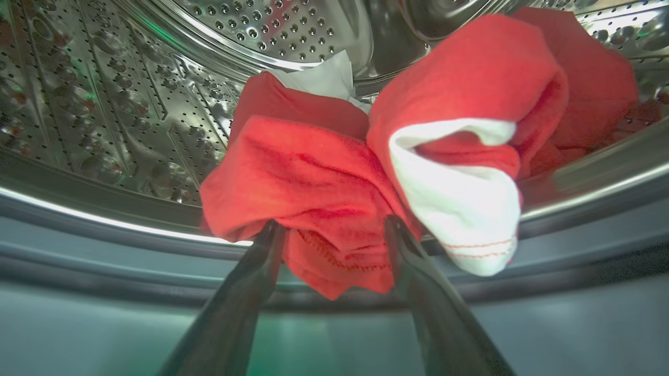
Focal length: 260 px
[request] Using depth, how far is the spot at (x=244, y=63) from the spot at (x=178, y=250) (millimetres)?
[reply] Approximately 311 millimetres.
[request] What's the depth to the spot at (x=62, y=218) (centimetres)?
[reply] Roughly 11.6 centimetres from the viewpoint.
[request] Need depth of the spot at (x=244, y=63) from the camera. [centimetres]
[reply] Around 34.5 centimetres.
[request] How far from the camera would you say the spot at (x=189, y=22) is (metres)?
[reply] It's roughly 0.311 metres from the lens.
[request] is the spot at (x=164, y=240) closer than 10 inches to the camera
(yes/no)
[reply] Yes.
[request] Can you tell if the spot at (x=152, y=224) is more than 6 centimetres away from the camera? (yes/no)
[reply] Yes.
